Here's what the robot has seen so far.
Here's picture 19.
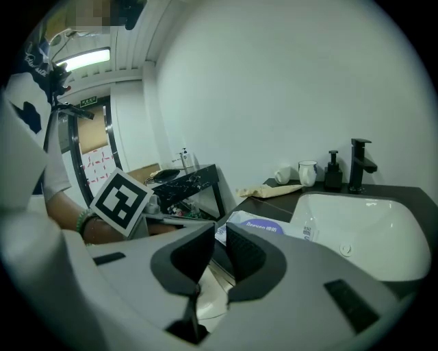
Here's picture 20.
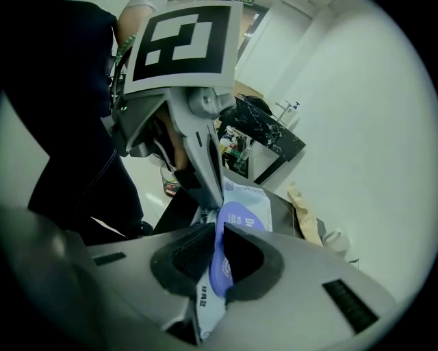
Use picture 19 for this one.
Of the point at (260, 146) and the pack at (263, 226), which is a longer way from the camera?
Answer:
The point at (260, 146).
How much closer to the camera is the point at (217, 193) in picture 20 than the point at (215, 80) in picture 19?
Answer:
16.8 inches.
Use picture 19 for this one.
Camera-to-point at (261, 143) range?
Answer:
19.5 inches.
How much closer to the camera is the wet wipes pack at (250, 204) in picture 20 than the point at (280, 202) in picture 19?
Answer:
6.5 inches.
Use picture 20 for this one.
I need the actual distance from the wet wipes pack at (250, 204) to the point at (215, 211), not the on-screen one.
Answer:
2.1 inches.
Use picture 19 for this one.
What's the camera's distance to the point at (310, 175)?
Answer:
12.2 inches.
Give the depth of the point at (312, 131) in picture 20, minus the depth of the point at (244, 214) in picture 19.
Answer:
7.9 inches.
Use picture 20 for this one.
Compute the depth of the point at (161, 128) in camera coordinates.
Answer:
3.3 inches.
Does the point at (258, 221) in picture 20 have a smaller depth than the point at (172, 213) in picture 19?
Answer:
Yep.
